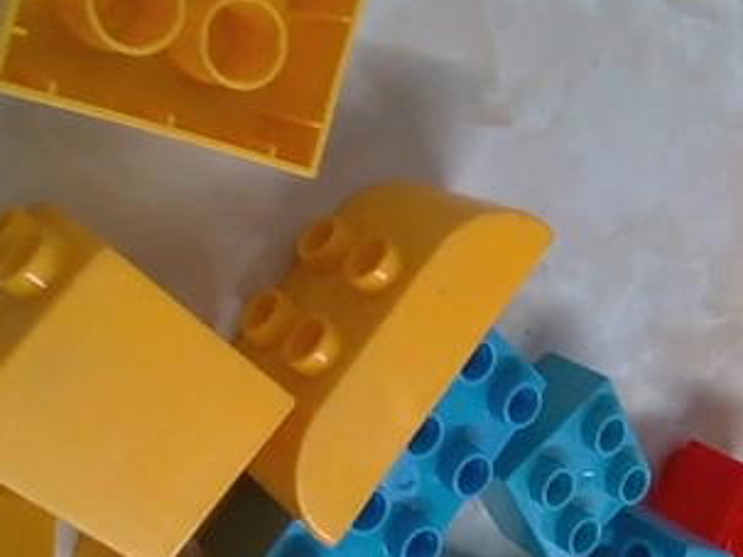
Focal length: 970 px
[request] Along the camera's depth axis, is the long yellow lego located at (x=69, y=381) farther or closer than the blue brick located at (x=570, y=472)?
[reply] Closer
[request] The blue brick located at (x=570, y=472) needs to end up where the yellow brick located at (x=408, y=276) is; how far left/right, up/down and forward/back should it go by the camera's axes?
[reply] Left 3.2 cm / up 3.9 cm / back 4.2 cm
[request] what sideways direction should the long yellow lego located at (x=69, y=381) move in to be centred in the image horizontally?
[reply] Right
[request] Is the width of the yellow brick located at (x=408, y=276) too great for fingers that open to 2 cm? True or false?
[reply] True
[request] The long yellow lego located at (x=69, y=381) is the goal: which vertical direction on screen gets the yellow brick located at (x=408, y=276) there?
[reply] Down
